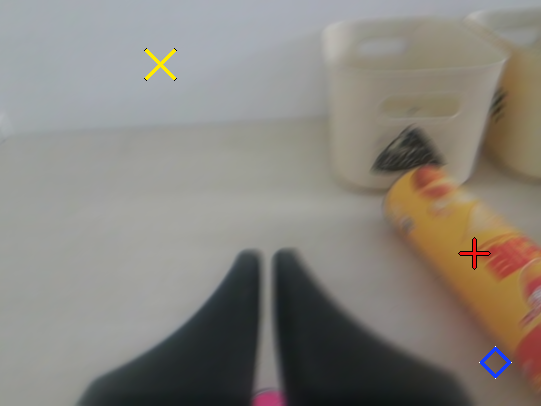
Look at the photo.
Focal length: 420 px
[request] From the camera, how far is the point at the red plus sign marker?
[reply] Roughly 0.310 metres from the viewpoint.
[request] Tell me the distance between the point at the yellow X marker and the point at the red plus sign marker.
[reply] That's roughly 0.511 metres.
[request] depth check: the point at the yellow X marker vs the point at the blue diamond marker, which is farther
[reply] The more distant is the point at the yellow X marker.
